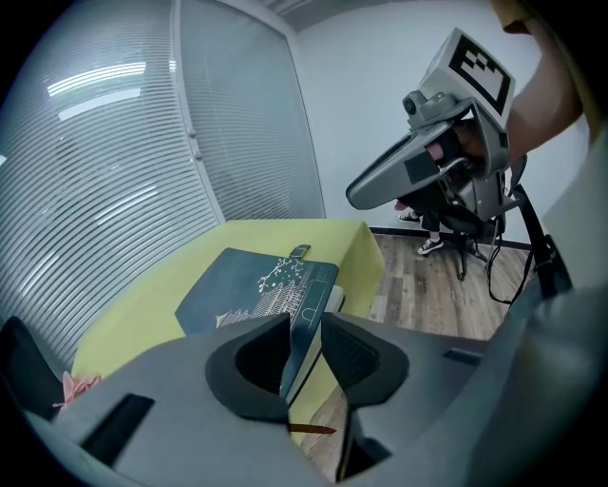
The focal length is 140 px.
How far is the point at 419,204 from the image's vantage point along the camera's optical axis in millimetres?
119

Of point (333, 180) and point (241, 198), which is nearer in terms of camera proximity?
point (241, 198)

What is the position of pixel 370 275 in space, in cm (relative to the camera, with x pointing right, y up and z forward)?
(15.6, -7.7, 31.8)

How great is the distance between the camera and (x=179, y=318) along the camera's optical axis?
139 millimetres

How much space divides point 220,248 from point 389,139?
1.454 metres

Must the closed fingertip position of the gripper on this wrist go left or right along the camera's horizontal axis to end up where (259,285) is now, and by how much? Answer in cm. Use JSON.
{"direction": "left", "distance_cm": 5.6}

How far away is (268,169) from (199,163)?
0.436 m

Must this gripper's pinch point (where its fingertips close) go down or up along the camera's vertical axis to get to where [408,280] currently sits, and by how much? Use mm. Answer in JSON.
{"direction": "down", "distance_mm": 236}

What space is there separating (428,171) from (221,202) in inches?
29.15

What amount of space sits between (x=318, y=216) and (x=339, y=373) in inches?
56.15

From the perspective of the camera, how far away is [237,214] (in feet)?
2.296

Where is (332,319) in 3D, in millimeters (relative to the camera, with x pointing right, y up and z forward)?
(19, -51, 88)

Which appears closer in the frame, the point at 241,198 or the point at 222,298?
the point at 222,298

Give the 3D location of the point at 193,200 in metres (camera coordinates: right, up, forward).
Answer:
(-0.457, 0.174, 0.487)

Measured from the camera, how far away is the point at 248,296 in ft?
0.460

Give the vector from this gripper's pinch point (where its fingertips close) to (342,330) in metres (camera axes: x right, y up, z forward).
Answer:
(0.014, 0.002, -0.035)

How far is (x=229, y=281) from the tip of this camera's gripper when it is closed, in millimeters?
111

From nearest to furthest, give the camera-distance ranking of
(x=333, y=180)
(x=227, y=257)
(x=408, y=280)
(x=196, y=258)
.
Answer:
(x=227, y=257) → (x=196, y=258) → (x=408, y=280) → (x=333, y=180)

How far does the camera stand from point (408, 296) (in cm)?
84.2

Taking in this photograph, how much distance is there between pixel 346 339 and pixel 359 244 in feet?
0.737

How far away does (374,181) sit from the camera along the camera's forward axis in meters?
0.102

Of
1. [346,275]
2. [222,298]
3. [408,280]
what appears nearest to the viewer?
[222,298]

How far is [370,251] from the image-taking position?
0.321m

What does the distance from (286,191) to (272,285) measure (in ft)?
3.155

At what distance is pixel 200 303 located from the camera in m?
0.148

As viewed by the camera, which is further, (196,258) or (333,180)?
(333,180)

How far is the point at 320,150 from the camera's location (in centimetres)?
123.2
